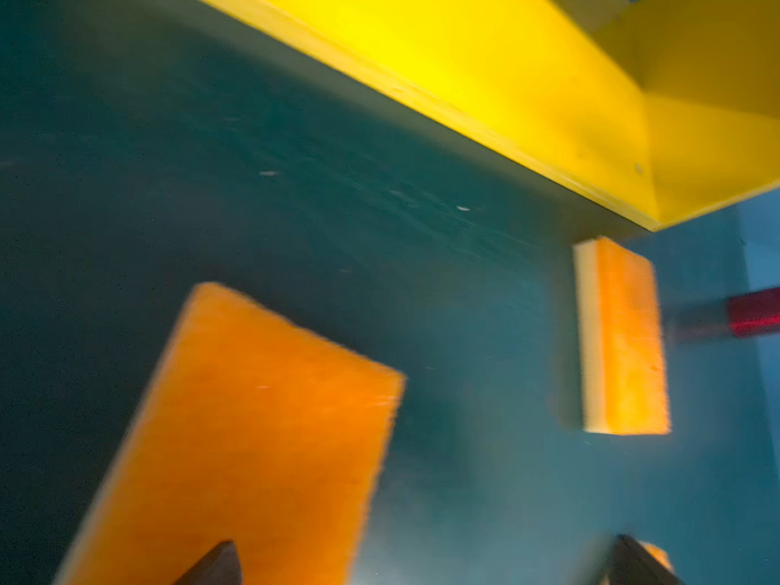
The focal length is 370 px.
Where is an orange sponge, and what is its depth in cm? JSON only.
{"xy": [251, 453], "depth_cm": 10.6}
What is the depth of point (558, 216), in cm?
24.3
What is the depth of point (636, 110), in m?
0.305
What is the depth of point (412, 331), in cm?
16.4
